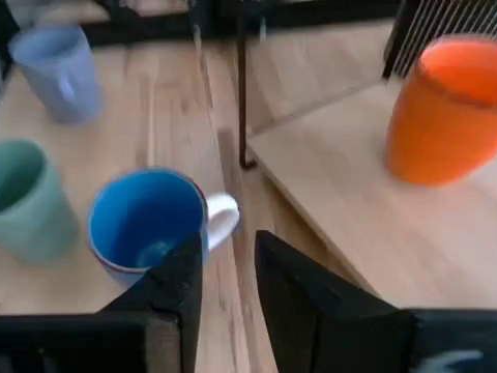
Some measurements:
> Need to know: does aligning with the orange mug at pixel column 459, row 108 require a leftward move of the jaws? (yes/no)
no
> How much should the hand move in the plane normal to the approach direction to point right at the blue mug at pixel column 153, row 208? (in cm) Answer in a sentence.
Aligning the claw with the blue mug at pixel column 153, row 208 in the gripper's own frame takes 4.9 cm to the left and 6.1 cm down.
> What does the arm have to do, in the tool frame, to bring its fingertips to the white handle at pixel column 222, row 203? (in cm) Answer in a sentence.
The fingertips will meet the white handle at pixel column 222, row 203 after a gripper-frame move of 0.8 cm to the right, 5.0 cm down and 15.0 cm forward.
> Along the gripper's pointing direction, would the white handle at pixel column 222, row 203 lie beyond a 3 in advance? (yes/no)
yes
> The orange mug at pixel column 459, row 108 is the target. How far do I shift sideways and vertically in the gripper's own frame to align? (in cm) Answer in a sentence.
In the gripper's frame, pointing the fingers straight at the orange mug at pixel column 459, row 108 calls for a shift of 17.1 cm to the right and 2.6 cm up.
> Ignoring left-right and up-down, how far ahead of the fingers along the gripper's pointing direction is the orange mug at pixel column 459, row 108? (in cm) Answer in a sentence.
The gripper's remaining advance to be level with the orange mug at pixel column 459, row 108 is 14.2 cm.
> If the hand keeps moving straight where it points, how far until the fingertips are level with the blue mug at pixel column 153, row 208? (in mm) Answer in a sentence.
The remaining forward travel before the fingers are even with the blue mug at pixel column 153, row 208 is 165 mm.
